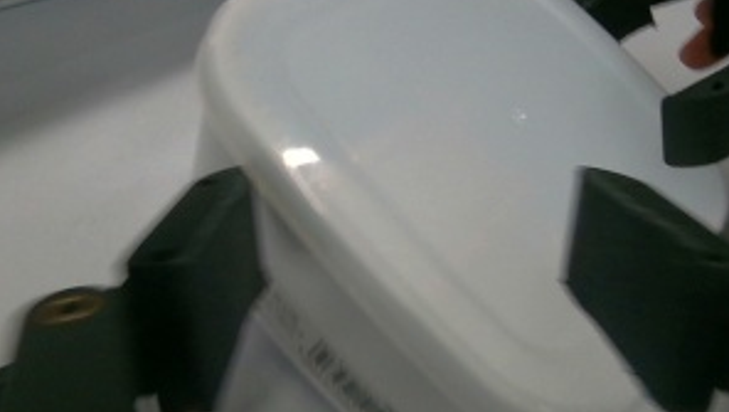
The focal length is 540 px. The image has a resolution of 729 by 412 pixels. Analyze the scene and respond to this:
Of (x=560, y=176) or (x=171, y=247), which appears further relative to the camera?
(x=560, y=176)

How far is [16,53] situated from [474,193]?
144 mm

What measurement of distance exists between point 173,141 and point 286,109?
0.252 feet

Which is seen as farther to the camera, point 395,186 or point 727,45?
point 727,45

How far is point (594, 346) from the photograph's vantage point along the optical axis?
0.09m

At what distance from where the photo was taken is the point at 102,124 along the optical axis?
16.1 cm

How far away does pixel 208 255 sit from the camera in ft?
0.25

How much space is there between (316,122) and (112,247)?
0.240ft

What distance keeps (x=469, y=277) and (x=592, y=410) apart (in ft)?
0.10

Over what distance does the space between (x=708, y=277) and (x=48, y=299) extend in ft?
0.29

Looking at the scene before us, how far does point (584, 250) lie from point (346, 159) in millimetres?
46

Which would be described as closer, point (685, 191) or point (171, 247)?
point (171, 247)

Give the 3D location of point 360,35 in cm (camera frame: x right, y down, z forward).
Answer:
(-0.1, -3.9, 12.4)

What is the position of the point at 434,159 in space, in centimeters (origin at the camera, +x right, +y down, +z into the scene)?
(1.5, -1.0, 11.2)

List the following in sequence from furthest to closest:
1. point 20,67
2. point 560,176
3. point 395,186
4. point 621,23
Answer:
point 621,23, point 20,67, point 560,176, point 395,186

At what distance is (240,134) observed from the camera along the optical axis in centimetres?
9.5

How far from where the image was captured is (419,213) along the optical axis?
0.336ft

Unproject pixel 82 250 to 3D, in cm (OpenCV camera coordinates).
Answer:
(-7.2, 1.1, 13.9)

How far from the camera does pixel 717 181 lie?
144 mm

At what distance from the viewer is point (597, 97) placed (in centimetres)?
14.7

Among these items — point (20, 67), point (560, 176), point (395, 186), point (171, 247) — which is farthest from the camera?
point (20, 67)

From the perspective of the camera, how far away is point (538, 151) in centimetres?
12.7

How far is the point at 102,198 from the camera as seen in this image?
0.487 feet
